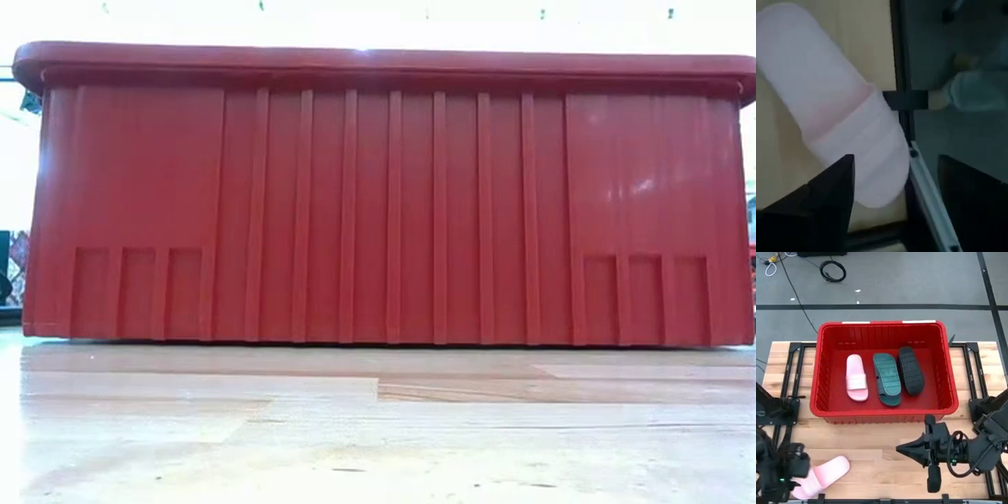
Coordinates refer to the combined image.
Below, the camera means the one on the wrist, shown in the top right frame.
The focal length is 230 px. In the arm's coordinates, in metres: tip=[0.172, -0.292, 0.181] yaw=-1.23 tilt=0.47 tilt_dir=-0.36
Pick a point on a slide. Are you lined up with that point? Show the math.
Slide: at (826, 113)
Where the gripper would land: (846, 147)
Gap right in the picture ≈ -0.018 m
Gap up in the picture ≈ 0.036 m
Picture right, in the arm's axes = (cos(yaw), sin(yaw)) = (cos(-1.23), sin(-1.23)) = (0.334, -0.942)
Picture up, in the arm's axes = (-sin(yaw), cos(yaw)) = (0.942, 0.334)
Move = gap right · picture right + gap up · picture up = -0.018 · (0.334, -0.942) + 0.036 · (0.942, 0.334) = (0.028, 0.029) m
Target = tip + move = (0.172, -0.292) + (0.028, 0.029) = (0.200, -0.263) m
Distance to move = √(0.028² + 0.029²) = 0.040 m
Lined up (within 0.02 m)? 0.040 ≥ 0.02, so no
